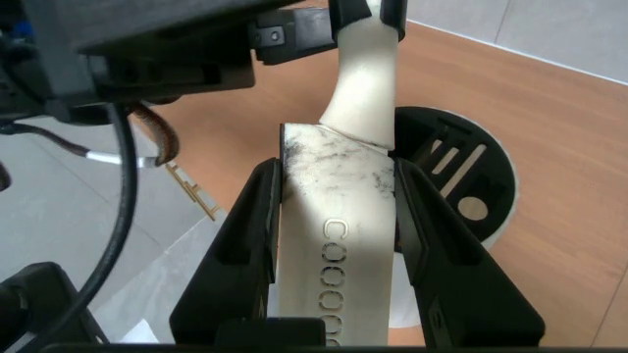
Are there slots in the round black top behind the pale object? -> Yes, there are slots
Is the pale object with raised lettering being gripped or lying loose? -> Being gripped
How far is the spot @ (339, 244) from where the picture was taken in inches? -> Around 4.8 in.
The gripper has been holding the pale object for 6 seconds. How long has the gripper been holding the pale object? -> It has been holding the pale object for 6 seconds.
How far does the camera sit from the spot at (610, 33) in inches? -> Around 20.1 in.
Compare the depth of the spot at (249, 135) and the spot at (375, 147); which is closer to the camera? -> The spot at (375, 147).
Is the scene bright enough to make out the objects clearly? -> Yes, the scene is well lit and the main objects are clear.
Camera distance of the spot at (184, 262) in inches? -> Around 54.9 in.
